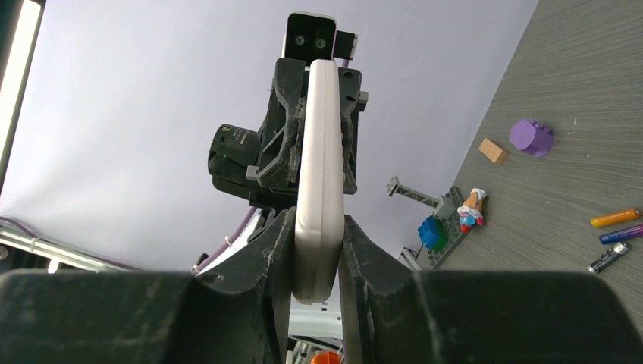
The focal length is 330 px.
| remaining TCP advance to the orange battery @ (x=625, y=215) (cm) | 10.3 |
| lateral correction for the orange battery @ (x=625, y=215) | right |
